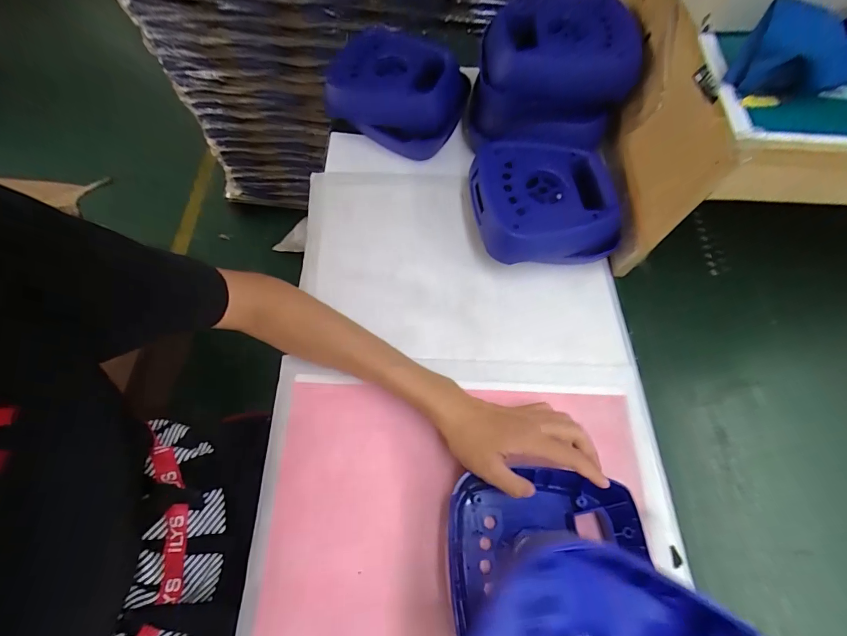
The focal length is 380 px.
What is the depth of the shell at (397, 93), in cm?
55.0
